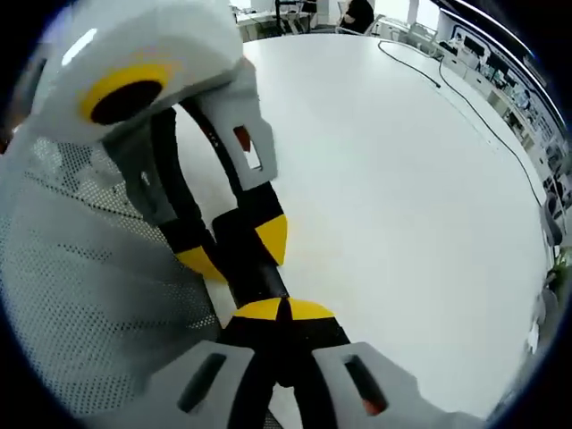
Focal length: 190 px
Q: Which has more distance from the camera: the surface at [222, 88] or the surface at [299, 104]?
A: The surface at [299, 104] sits farther back.
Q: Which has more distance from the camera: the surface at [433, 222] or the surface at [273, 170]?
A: The surface at [433, 222] sits farther back.
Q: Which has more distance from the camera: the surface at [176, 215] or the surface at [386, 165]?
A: The surface at [386, 165] sits farther back.
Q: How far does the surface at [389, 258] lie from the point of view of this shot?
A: Looks like 14.2 cm.
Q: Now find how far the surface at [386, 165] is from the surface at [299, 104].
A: Looks like 14.7 cm.
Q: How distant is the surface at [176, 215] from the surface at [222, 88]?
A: I get 7.3 cm.
